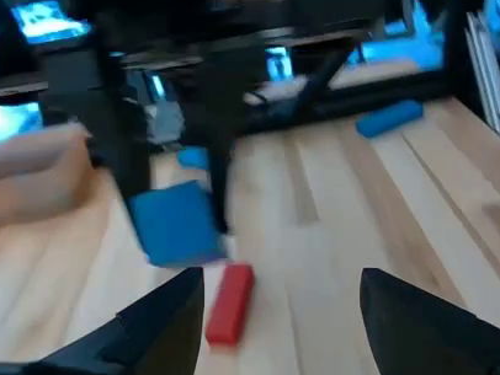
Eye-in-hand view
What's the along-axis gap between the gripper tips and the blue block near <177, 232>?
5 centimetres
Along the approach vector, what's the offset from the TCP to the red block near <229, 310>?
18 centimetres
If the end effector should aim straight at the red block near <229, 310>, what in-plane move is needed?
Left 3 centimetres, then down 12 centimetres
